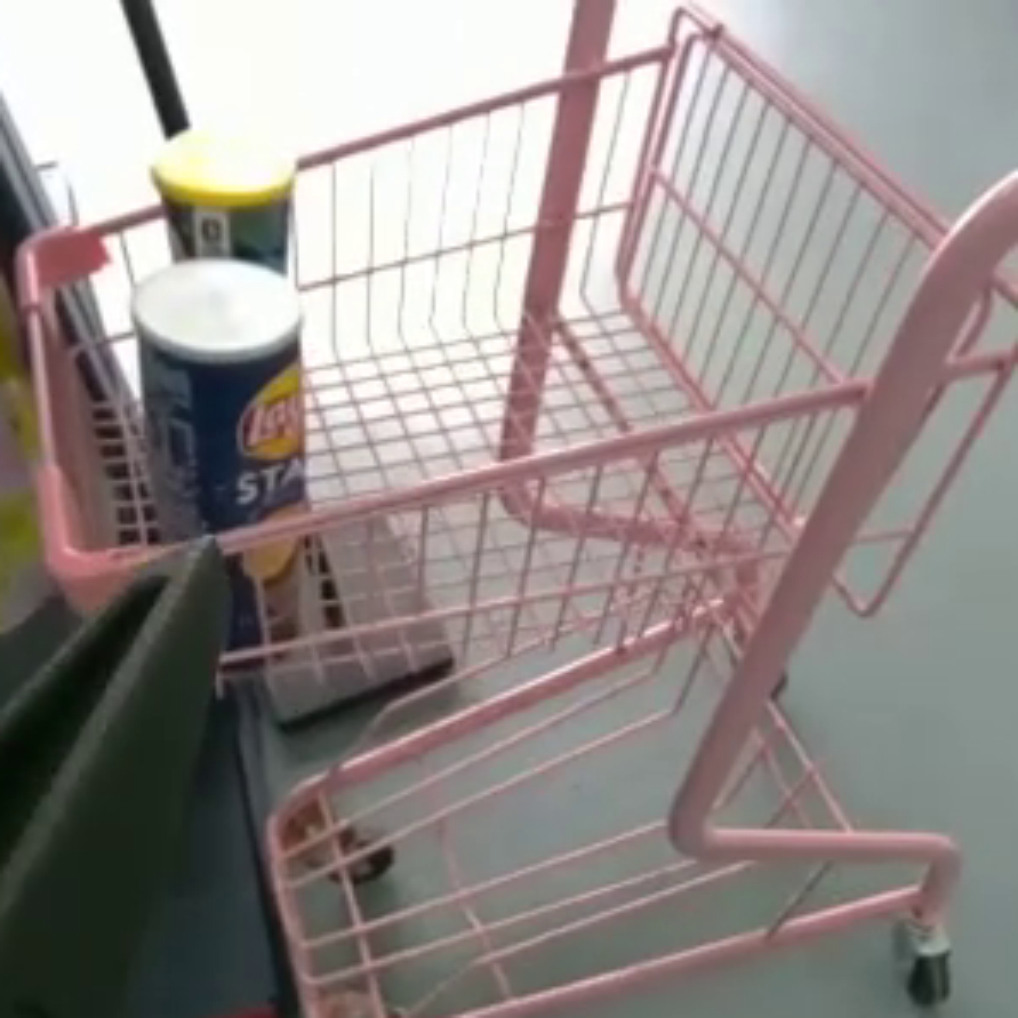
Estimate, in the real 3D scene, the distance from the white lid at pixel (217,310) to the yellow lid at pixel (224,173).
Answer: 0.113 metres
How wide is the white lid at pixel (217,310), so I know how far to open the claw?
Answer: 0.065 metres
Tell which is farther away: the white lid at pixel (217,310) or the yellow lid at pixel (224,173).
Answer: The yellow lid
